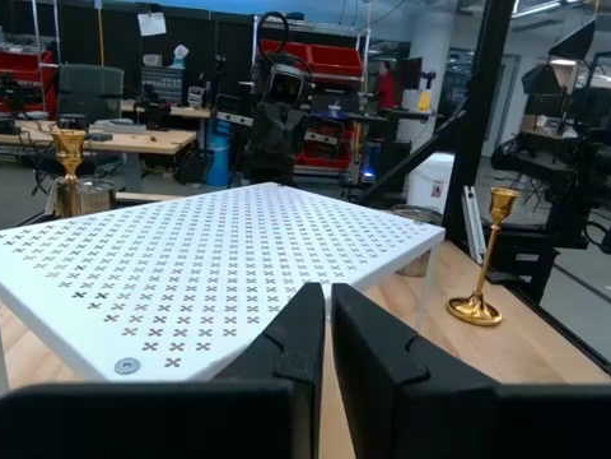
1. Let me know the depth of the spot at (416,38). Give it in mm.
3925 mm.
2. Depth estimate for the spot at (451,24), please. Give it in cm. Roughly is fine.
391 cm.
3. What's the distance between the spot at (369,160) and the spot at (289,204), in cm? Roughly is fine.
315 cm.
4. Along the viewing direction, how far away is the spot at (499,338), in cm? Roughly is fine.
48 cm.
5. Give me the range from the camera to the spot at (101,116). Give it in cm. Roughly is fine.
247 cm.
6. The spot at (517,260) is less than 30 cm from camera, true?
Nope.
